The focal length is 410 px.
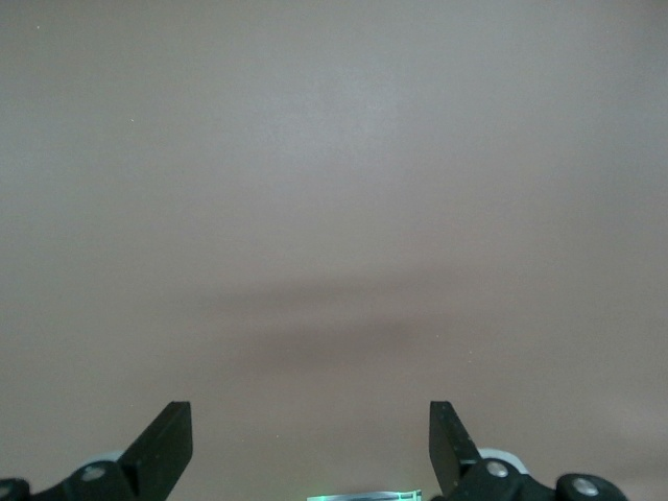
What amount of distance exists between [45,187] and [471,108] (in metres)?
0.635

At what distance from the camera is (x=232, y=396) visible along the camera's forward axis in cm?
65.2

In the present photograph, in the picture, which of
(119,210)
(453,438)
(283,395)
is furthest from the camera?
(283,395)

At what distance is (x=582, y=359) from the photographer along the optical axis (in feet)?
2.124

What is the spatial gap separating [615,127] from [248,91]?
53.5cm

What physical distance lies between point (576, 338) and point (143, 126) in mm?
737

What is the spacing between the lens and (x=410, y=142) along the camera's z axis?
1.928ft

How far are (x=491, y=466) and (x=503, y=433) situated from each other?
2.152 feet

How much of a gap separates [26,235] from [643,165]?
3.051 feet

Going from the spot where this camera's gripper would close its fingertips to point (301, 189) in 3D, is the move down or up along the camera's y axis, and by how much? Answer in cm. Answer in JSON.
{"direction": "up", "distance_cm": 15.9}

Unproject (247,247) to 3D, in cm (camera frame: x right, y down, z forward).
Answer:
(-13.5, -1.1, 61.1)

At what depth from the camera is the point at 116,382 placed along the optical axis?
25.40 inches

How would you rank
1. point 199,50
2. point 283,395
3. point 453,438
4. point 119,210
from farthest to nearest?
1. point 283,395
2. point 119,210
3. point 199,50
4. point 453,438

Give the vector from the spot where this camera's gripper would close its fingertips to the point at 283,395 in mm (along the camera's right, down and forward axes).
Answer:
(-77, 164, 488)

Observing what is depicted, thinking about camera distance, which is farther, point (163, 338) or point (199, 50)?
point (163, 338)

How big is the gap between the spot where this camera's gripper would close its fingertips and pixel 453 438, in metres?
0.063

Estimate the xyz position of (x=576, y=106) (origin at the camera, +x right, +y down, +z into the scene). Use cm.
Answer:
(34.7, -21.5, 58.2)

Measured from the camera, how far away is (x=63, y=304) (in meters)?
0.622

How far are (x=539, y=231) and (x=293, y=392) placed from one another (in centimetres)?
45.9

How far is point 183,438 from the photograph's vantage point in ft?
0.475

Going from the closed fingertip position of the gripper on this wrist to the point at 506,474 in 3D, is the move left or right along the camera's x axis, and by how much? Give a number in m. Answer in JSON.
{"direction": "right", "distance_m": 0.053}

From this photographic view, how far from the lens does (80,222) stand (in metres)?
0.602

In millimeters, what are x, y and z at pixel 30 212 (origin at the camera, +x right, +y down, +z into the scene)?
(-457, -64, 598)

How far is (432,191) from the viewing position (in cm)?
60.0

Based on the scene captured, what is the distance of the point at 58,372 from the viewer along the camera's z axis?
641 millimetres

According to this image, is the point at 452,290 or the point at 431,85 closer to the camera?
the point at 431,85
